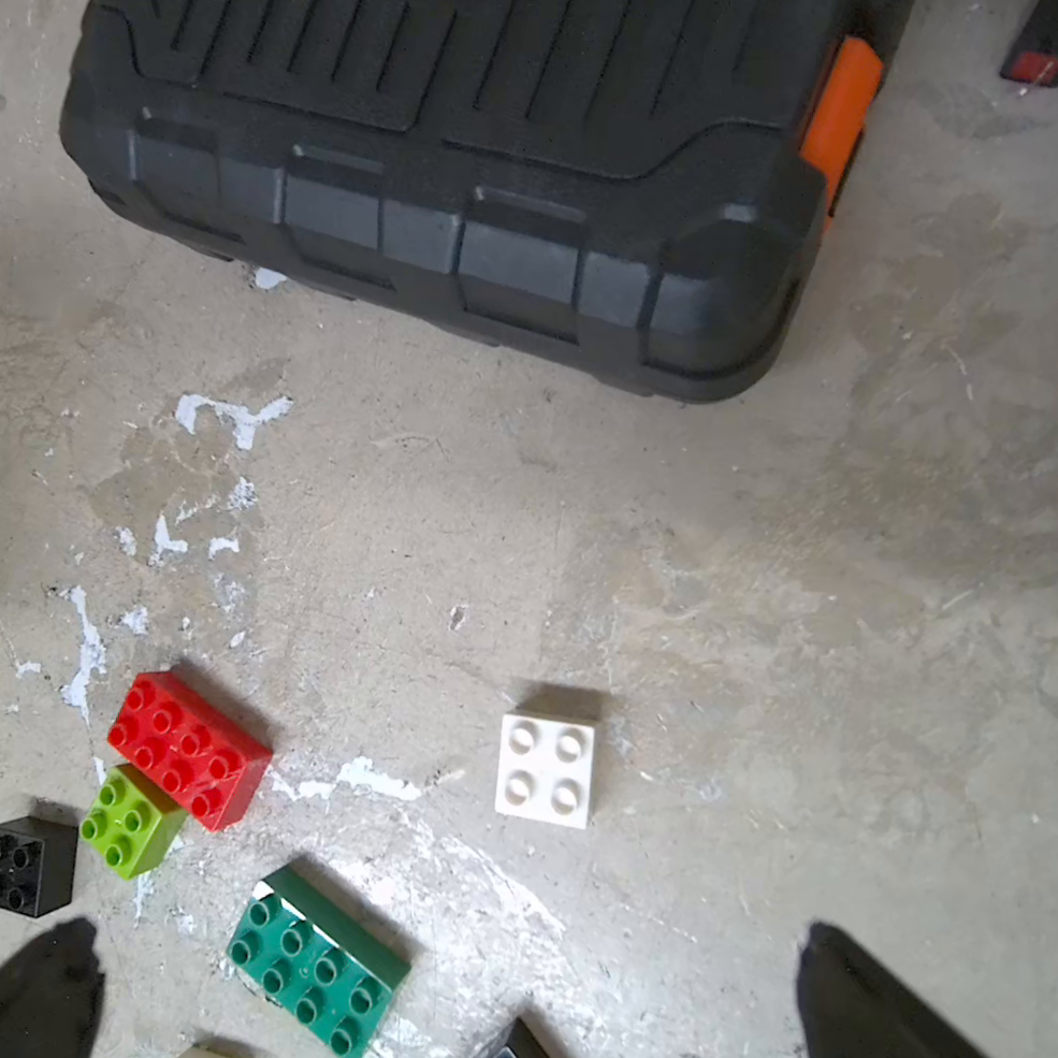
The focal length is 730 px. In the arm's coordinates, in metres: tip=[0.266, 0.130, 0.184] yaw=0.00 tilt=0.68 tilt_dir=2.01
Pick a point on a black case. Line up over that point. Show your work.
Black case: pixel (483, 118)
Where the gripper would land: (588, 787)
Error right in the picture ≈ -0.019 m
Error up in the picture ≈ 0.187 m
Picture right, in the arm's axes = (cos(yaw), sin(yaw)) = (cos(0.00), sin(0.00)) = (1.000, 0.000)
Picture up, in the arm's axes = (-sin(yaw), cos(yaw)) = (0.000, 1.000)
Move = error right × picture right + error up × picture up = -0.019 × (1.000, 0.000) + 0.187 × (0.000, 1.000) = (-0.019, 0.187) m
Goal = tip + move = (0.266, 0.130) + (-0.019, 0.187) = (0.247, 0.317) m
Length of the move = √((-0.019)² + 0.187²) = 0.188 m
Lined up to begin with (within 0.02 m)? 0.188 ≥ 0.02, so no
